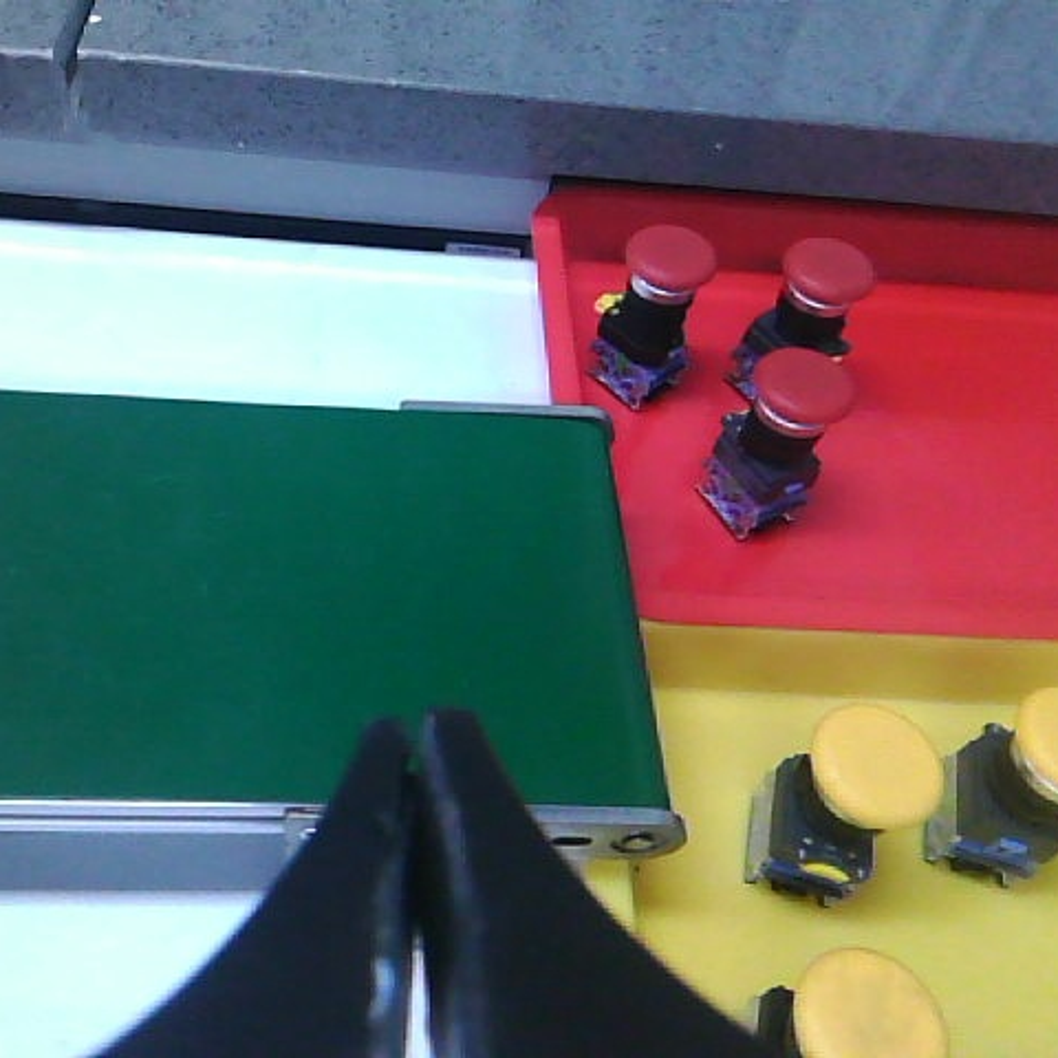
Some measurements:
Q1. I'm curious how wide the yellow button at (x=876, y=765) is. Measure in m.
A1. 0.036 m

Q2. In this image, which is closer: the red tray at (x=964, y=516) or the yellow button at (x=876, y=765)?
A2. The yellow button

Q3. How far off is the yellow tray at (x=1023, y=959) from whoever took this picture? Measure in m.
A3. 0.356 m

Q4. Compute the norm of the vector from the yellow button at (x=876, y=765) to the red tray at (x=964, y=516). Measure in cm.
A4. 20.3 cm

